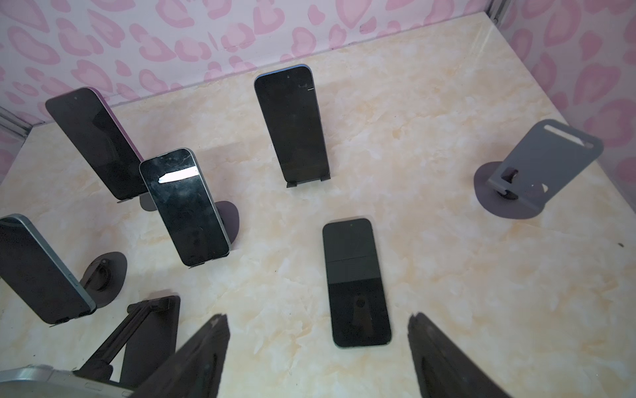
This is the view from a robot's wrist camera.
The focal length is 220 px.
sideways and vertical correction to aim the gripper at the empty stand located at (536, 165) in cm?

Correction is 24.5 cm to the right and 0.9 cm up.

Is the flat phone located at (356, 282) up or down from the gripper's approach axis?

In the gripper's frame, the vertical direction toward the flat phone located at (356, 282) is down.

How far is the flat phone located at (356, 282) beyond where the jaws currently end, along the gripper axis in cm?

14.7 cm more.

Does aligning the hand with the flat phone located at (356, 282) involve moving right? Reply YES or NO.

YES

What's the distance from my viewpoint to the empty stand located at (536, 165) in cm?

Somewhere near 24.4 cm.

